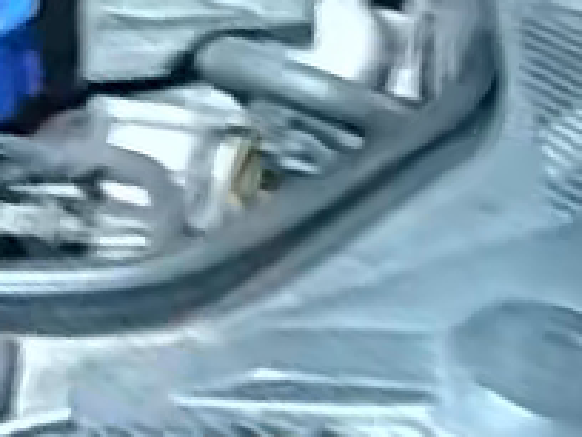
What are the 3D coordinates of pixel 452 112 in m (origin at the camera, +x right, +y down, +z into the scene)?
(0.077, -0.051, 0.826)

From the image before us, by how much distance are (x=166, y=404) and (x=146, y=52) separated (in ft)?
0.868

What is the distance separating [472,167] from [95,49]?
0.736 ft

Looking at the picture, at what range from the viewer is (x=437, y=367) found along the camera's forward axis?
27.37 inches

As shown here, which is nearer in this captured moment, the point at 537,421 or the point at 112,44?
the point at 537,421

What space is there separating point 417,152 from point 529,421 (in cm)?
18.1

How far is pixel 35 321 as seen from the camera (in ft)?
2.482

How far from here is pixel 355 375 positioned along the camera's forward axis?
0.699 meters

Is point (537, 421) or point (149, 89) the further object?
point (149, 89)

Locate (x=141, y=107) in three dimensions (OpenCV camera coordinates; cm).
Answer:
(-8.0, -5.9, 90.8)

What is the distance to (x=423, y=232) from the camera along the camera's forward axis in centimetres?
79.0

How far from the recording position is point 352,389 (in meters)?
0.695

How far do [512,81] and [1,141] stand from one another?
25.9cm

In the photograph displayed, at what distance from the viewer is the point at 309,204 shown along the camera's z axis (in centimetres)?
79.5

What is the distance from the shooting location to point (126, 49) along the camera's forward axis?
913 mm

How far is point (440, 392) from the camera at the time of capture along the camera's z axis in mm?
685

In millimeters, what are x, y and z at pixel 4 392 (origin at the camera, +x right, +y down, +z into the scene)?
(-120, 73, 710)

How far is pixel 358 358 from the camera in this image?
0.705 metres

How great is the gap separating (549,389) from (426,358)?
49 millimetres

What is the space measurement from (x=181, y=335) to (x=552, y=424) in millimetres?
162
